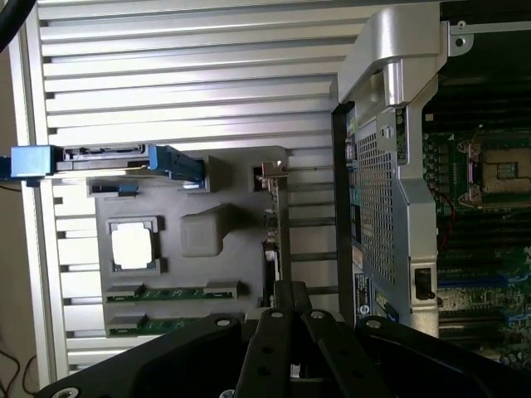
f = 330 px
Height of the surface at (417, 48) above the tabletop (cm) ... 17.4
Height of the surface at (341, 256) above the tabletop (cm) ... 1.8
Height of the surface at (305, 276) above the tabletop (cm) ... 0.0
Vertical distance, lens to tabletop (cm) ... 37.0
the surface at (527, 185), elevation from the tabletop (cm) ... 2.5
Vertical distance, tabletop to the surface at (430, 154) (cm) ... 2.3
